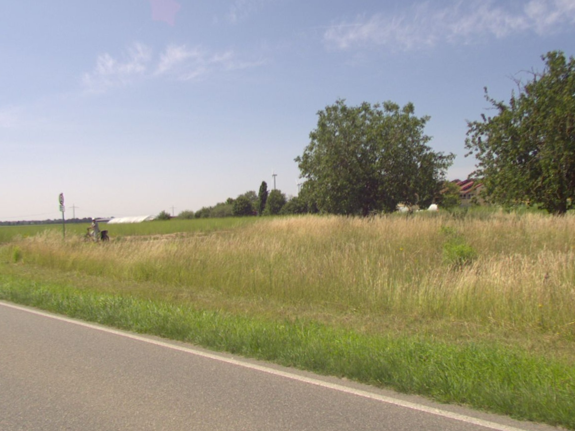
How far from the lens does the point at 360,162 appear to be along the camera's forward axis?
3205 centimetres

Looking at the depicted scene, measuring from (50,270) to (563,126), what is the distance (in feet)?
68.9

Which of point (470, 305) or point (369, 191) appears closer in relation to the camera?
point (470, 305)

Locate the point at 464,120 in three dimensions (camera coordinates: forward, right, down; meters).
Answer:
(24.27, 8.59, -4.50)

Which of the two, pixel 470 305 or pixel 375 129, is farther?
pixel 375 129

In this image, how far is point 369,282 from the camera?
10748mm

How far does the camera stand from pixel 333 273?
10561 mm

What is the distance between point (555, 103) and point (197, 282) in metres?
17.5

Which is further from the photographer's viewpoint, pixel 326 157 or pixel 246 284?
pixel 326 157

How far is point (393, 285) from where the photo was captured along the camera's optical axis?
10.6m

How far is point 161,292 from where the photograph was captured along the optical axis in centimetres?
1213

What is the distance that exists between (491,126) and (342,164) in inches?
398

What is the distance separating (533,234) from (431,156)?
1552cm

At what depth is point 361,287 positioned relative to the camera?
406 inches

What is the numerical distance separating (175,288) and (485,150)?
19527 millimetres

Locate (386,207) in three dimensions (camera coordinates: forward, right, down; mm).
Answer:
(29809, 5951, -436)

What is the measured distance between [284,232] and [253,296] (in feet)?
37.0

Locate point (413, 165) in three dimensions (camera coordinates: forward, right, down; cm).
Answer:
(2981, 749, -292)

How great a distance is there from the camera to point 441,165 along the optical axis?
31.8 meters

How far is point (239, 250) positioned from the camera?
50.4 ft

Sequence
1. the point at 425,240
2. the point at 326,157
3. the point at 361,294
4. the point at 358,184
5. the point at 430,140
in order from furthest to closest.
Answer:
the point at 326,157, the point at 430,140, the point at 358,184, the point at 425,240, the point at 361,294

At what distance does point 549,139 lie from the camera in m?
20.5

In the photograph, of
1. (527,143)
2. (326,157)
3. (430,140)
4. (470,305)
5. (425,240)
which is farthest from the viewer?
(326,157)
